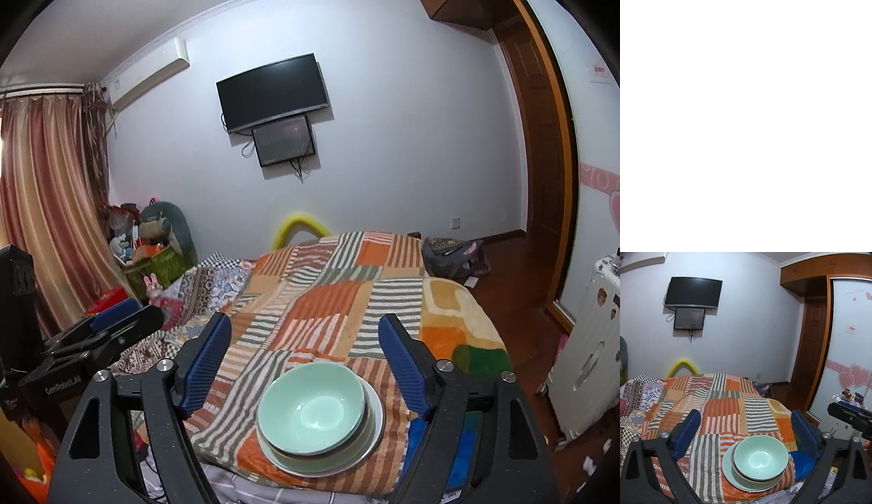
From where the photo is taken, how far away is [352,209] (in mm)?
1700

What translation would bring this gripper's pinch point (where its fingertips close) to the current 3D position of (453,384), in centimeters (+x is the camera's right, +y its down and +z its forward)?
(5.1, 0.7, -6.6)

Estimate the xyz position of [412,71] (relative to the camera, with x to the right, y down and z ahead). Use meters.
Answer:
(0.803, -1.369, 1.217)

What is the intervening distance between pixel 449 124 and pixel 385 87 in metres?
0.560

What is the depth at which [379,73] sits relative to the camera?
126.6 cm

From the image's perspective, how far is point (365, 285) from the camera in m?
0.601

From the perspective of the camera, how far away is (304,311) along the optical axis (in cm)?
59.7

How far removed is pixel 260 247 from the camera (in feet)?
6.163

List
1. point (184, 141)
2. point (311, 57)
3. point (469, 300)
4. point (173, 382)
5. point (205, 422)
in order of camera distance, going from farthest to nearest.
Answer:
point (184, 141)
point (311, 57)
point (469, 300)
point (205, 422)
point (173, 382)

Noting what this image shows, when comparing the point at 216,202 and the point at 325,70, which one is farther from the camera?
the point at 216,202

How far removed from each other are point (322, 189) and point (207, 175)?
89.1 cm

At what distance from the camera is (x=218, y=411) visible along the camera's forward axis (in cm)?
37.7

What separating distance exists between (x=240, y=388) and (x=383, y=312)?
13.61 inches

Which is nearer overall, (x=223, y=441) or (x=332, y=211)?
(x=223, y=441)

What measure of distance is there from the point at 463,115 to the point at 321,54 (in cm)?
115.5

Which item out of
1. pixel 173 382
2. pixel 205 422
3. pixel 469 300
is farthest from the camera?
pixel 469 300

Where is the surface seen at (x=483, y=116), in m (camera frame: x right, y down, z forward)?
(1.458, -1.146, 1.259)

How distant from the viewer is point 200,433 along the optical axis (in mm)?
320

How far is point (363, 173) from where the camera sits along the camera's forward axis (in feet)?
5.207

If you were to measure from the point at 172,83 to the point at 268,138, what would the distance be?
41.77 inches

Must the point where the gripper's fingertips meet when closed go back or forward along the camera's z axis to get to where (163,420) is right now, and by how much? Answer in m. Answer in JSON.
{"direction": "back", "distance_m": 0.078}

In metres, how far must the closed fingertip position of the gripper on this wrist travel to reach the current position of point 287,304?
0.526

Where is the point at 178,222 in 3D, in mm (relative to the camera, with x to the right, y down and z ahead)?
(-997, -285, 1717)

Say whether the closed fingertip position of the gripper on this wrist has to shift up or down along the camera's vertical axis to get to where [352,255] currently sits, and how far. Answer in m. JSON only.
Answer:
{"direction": "up", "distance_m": 0.045}

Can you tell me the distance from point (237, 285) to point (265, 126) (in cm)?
108.0

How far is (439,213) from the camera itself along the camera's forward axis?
1.645 m

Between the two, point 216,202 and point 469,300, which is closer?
point 469,300
